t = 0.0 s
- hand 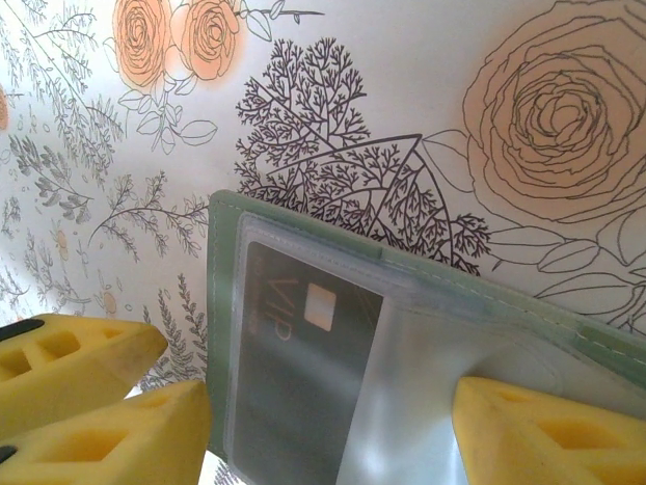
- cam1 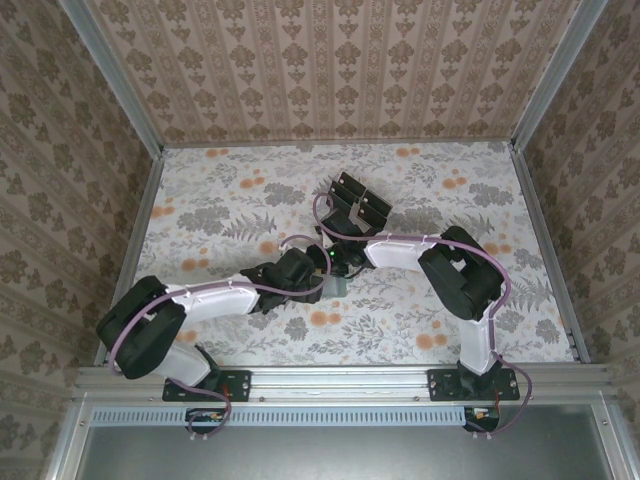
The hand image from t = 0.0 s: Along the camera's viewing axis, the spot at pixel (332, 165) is 0.107 m out.
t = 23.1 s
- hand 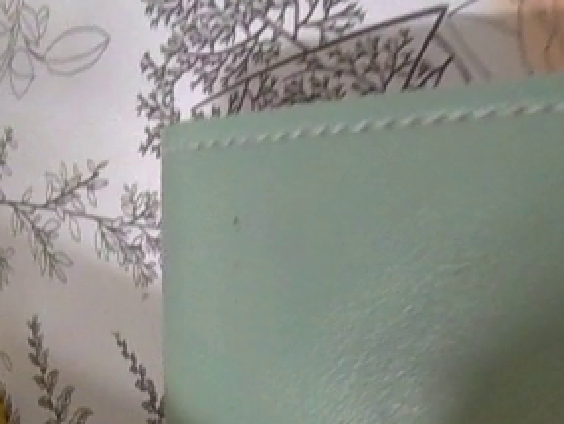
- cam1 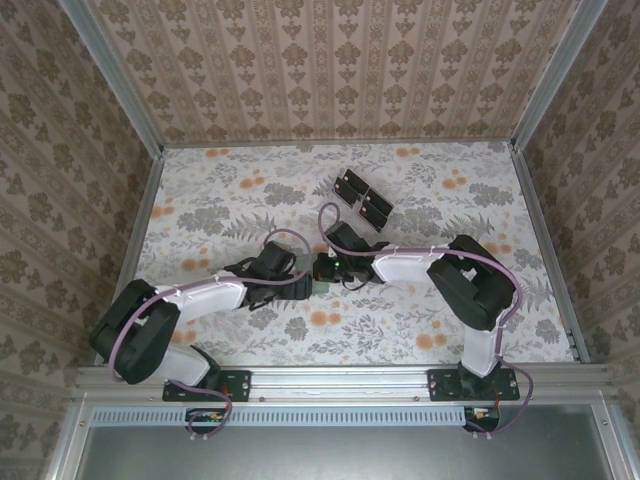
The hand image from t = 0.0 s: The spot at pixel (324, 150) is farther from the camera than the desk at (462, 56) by 0.026 m.
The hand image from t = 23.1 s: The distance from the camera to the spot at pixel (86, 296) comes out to 0.158 m.
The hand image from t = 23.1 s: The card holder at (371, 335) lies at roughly 0.091 m from the camera.
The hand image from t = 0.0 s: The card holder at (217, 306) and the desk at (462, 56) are 0.103 m apart.
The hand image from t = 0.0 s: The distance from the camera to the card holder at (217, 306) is 0.136 m.
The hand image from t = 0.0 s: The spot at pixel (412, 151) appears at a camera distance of 0.092 m.
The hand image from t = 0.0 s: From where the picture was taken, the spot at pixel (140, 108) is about 0.158 m away.
